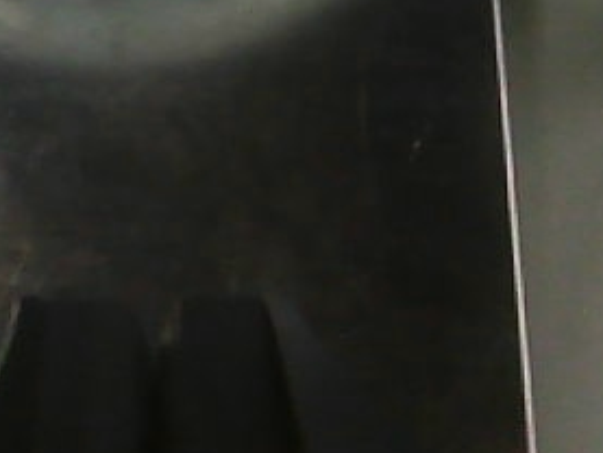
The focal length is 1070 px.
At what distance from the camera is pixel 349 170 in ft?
0.807

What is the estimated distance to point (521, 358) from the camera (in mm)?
239

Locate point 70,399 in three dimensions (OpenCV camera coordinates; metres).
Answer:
(-0.019, 0.014, 0.091)

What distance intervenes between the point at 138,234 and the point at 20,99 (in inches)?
1.73

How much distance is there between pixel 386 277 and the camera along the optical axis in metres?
0.239

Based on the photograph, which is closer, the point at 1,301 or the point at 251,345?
the point at 251,345

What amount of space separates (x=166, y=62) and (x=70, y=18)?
2.7cm

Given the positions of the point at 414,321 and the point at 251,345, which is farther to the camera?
the point at 414,321

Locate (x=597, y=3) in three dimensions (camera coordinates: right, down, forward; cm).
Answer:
(29.6, -22.7, 113.0)

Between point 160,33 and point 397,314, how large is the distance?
85mm

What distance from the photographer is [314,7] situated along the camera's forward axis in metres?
0.258

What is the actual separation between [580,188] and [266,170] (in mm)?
838

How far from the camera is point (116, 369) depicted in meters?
0.095

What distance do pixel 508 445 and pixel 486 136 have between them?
6.6 cm

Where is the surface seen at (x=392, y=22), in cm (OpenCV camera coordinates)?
(2.2, -4.8, 25.8)

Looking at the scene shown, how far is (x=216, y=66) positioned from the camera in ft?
0.828

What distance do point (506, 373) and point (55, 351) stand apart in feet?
0.501

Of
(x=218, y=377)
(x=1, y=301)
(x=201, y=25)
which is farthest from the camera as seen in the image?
(x=201, y=25)

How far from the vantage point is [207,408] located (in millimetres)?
94

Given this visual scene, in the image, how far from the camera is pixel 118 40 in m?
0.253

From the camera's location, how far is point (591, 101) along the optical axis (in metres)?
1.075

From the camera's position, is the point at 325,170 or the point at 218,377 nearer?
the point at 218,377

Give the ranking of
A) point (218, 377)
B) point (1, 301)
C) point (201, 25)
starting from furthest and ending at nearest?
point (201, 25) > point (1, 301) > point (218, 377)
